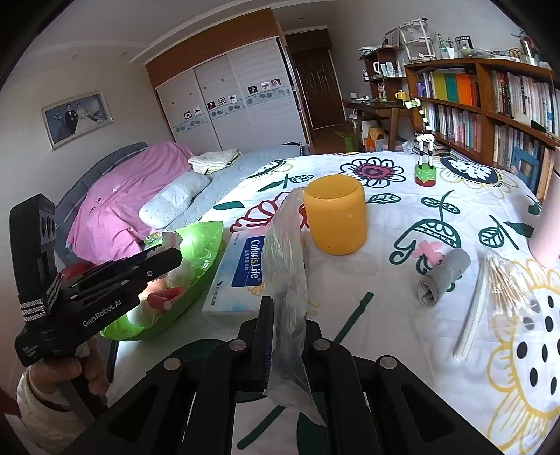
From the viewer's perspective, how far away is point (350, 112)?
385.2cm

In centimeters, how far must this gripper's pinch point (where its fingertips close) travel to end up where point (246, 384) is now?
6.7

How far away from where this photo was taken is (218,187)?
5.304 ft

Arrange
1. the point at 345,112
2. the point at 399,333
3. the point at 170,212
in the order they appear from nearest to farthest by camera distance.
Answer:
the point at 399,333
the point at 170,212
the point at 345,112

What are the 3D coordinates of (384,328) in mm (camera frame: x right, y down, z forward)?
(95, 76, 173)

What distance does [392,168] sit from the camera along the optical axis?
40.2 centimetres

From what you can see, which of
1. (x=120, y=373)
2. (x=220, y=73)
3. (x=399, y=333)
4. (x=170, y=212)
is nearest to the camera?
(x=399, y=333)

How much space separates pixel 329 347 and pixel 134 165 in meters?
2.23

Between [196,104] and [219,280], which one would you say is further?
[196,104]

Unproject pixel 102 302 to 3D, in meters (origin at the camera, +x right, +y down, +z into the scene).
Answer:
(-0.111, 0.034, 0.096)

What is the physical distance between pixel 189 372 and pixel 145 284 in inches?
4.01

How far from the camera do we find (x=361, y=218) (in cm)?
22.8

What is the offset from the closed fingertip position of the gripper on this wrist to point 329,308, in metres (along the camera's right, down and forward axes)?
(0.048, 0.026, 0.080)

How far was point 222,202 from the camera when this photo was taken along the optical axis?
1.641 feet

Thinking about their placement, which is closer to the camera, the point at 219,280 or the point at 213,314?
the point at 213,314

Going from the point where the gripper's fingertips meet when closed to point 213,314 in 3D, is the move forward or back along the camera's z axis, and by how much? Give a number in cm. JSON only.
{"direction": "forward", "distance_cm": 6.1}

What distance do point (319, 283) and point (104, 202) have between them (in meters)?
1.61

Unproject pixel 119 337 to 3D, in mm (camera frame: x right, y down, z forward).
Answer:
(-205, 114, 198)

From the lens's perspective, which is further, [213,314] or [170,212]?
[170,212]

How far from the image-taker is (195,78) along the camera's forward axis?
8.393ft

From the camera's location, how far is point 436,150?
1005 mm

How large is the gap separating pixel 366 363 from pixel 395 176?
0.40 meters

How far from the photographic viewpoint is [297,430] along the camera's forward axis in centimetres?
12.5

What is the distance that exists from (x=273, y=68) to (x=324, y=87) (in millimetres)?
2193

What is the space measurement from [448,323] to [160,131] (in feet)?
13.35

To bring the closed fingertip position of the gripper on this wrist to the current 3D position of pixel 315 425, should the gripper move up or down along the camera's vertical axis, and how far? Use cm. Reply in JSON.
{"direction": "down", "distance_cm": 10.4}

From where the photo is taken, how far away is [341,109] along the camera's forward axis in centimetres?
431.7
